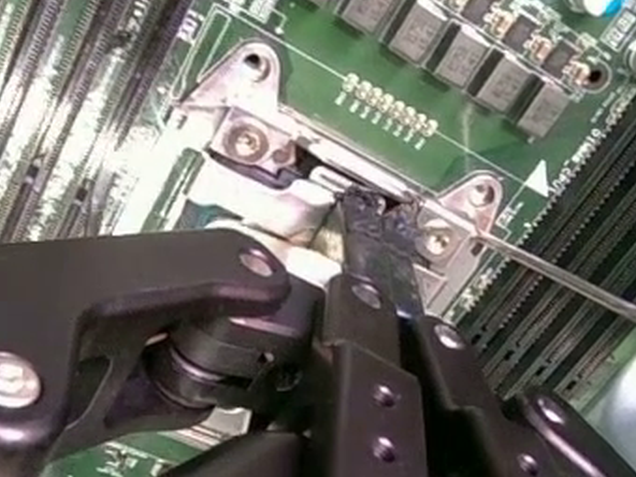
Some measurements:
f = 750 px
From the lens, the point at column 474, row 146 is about 158 mm away.
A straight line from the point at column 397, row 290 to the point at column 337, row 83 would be 45 mm long.
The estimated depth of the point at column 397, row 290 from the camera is 130 mm.
